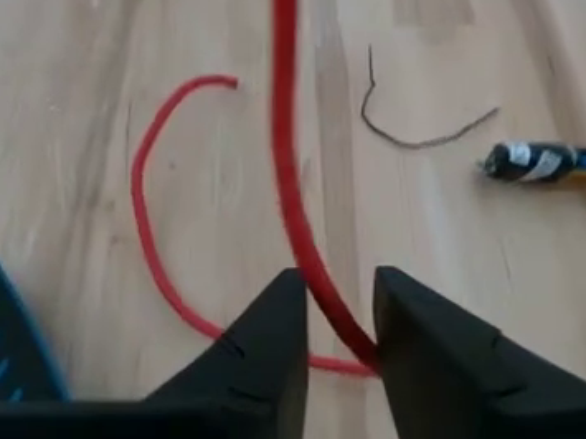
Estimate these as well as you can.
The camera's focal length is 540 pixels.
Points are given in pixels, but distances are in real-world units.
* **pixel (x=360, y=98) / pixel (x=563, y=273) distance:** 11.7cm
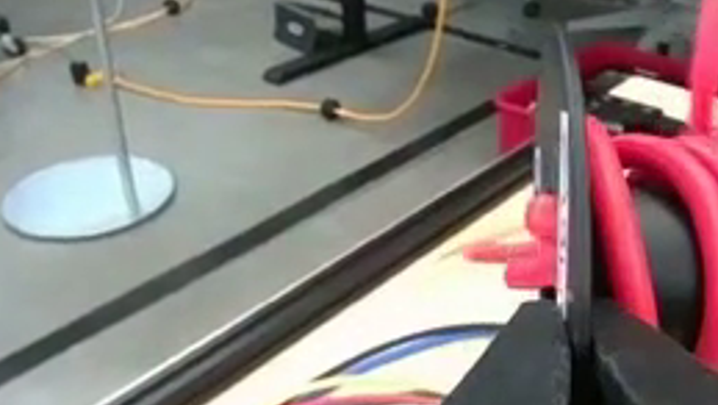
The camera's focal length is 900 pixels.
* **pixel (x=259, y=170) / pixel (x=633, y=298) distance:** 246.4cm
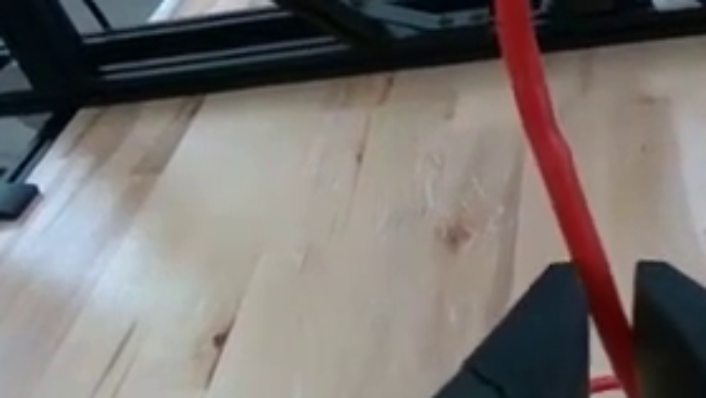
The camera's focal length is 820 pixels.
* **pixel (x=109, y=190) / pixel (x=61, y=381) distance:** 14.0cm
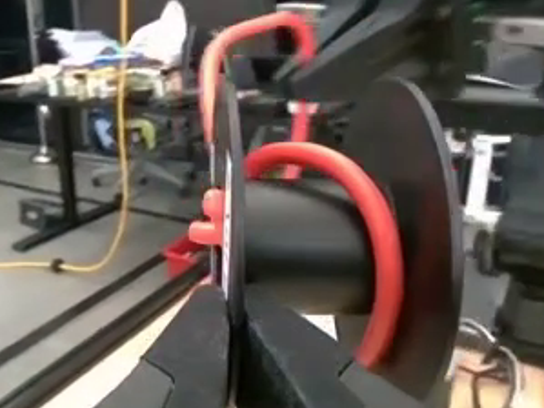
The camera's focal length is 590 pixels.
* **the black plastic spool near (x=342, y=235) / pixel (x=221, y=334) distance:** 5.5cm
